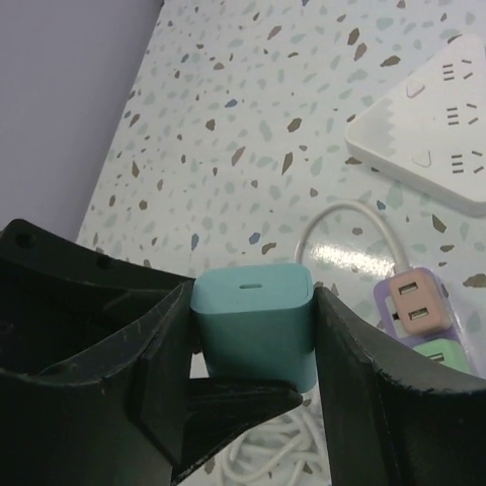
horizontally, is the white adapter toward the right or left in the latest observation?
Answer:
right
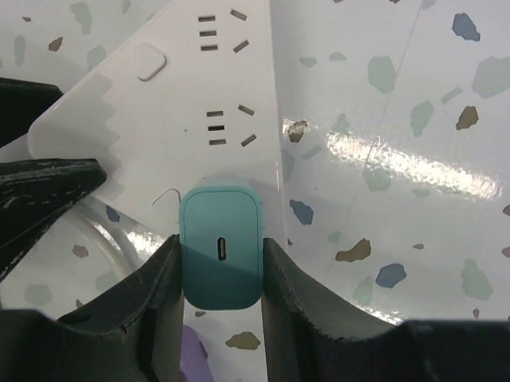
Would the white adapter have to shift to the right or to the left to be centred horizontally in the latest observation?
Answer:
right
